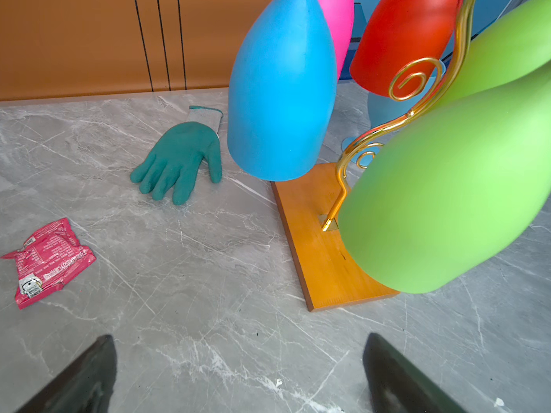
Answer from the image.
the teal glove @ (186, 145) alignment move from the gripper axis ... 9 cm left, then 3 cm down
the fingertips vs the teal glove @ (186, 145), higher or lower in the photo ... lower
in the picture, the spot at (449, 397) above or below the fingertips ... below
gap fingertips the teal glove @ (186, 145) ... 38 cm
